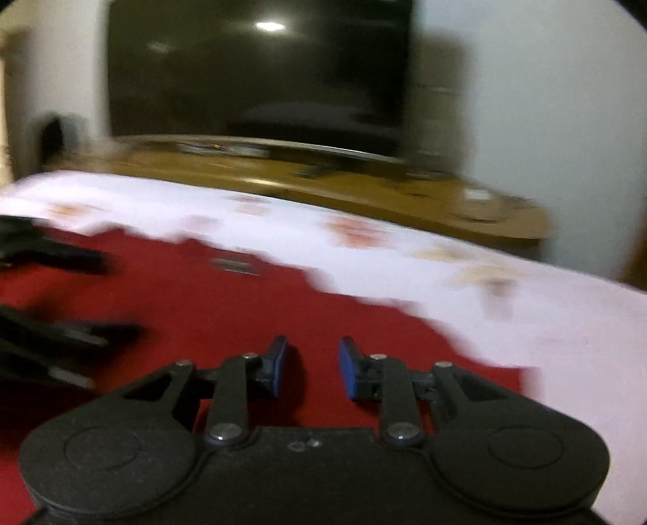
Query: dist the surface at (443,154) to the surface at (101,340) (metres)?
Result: 0.879
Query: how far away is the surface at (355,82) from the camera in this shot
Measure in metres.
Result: 0.607
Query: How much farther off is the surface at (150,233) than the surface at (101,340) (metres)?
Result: 0.155
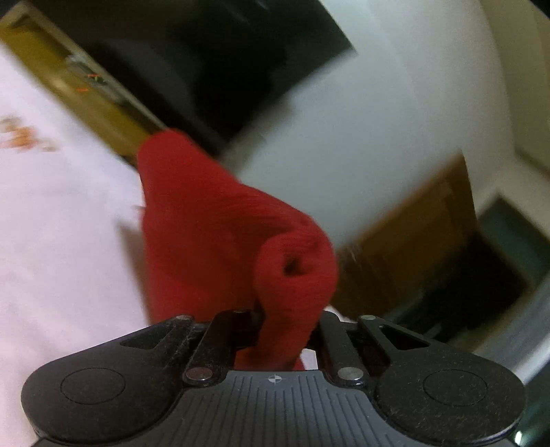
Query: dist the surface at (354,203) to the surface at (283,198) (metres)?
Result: 0.428
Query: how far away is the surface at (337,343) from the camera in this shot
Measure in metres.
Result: 0.078
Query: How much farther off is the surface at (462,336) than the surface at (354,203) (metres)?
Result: 1.047
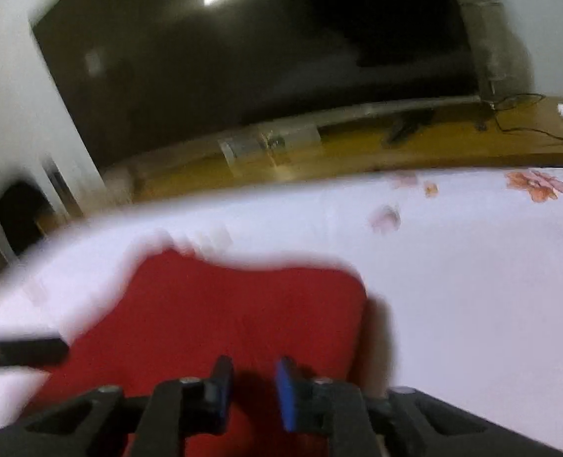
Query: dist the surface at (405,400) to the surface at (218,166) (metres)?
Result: 1.001
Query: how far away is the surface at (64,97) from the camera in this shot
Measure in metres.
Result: 1.046
